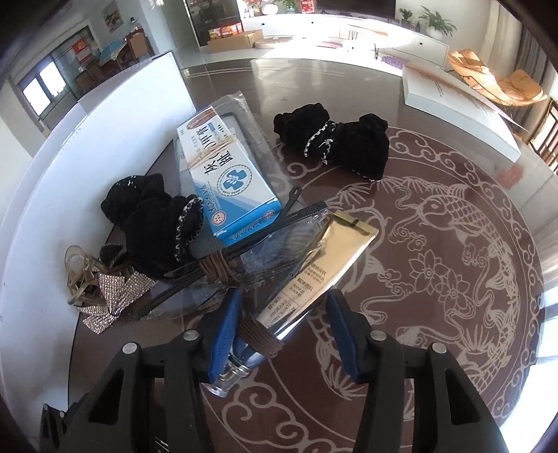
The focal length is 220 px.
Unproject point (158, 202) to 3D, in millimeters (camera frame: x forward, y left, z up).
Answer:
(127, 85, 25)

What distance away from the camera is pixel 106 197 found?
0.457ft

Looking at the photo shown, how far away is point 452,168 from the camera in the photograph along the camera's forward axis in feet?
0.53

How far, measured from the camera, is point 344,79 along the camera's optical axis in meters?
0.24

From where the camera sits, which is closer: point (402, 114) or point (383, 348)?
point (383, 348)

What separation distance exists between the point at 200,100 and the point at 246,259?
27.1cm

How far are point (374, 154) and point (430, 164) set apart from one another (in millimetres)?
80

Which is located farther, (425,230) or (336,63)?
(336,63)

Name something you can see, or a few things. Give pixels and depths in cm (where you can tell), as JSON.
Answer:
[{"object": "blue-white box", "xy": [227, 178], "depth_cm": 12.9}, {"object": "white book", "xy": [457, 108]}, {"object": "gold tube", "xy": [324, 272], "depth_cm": 11.3}, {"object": "clear cap", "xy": [230, 375]}]

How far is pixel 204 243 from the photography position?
14.0 cm

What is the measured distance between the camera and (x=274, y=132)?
0.20 meters

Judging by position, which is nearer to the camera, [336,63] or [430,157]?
[430,157]

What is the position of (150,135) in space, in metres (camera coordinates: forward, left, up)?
(0.181, 0.144, 0.113)

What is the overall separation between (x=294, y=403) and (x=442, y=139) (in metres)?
0.29

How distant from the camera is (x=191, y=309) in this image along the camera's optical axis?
0.13 meters

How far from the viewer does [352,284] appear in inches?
5.12

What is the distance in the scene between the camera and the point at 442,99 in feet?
0.59

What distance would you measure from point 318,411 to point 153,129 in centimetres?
29.1
